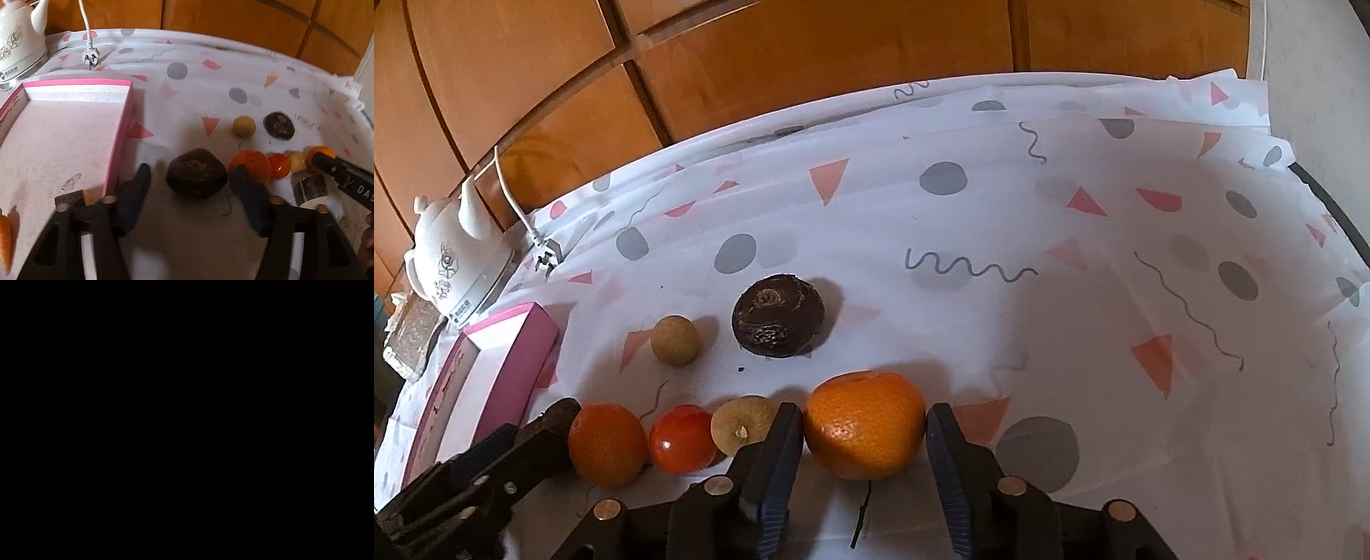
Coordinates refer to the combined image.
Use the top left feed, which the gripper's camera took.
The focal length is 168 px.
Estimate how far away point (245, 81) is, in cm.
26.5
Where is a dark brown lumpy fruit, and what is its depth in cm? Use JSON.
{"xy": [196, 181], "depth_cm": 11.6}
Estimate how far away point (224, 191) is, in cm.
13.6
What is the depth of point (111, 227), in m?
0.06
